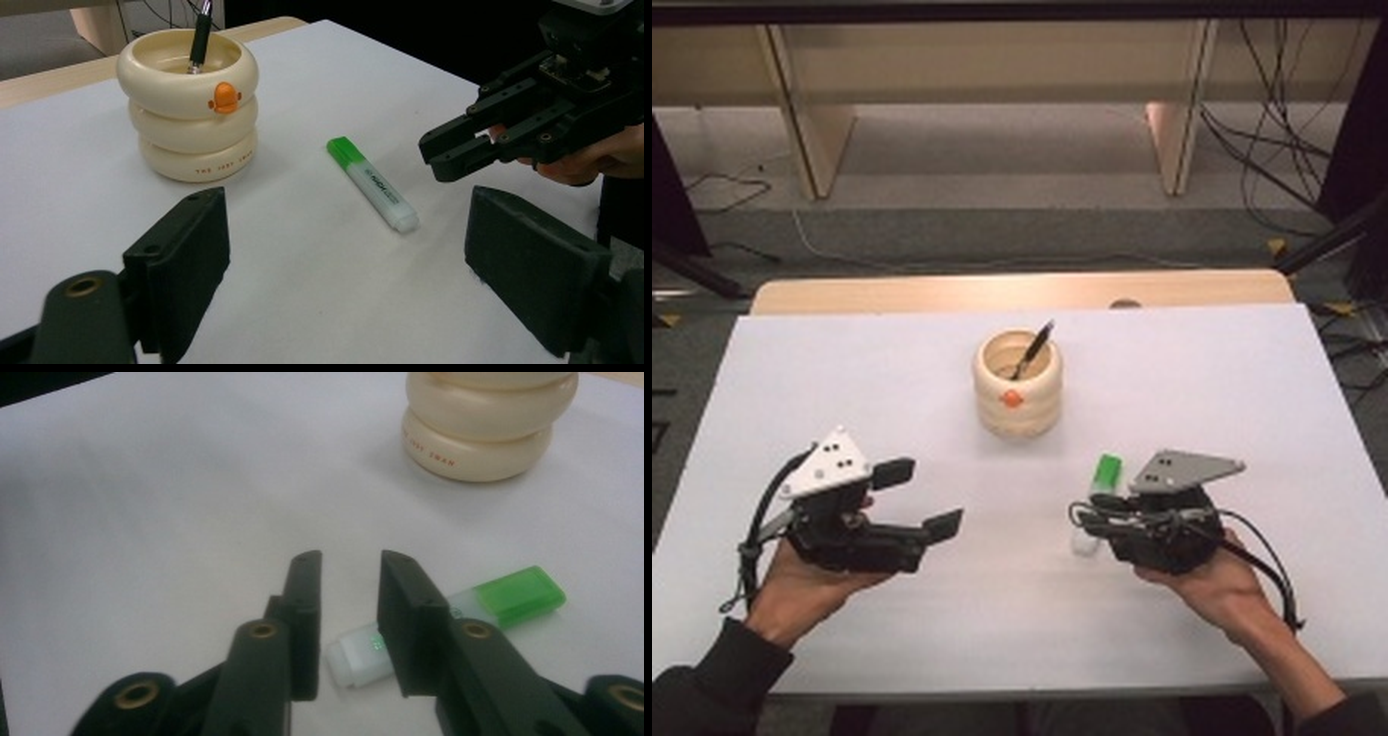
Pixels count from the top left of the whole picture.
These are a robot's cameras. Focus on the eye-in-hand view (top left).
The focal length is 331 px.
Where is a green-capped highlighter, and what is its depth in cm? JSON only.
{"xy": [372, 184], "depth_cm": 29.6}
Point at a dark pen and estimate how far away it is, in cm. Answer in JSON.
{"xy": [201, 35], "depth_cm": 24.8}
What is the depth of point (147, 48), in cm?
25.7
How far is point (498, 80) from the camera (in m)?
0.251
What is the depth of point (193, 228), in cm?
7.5
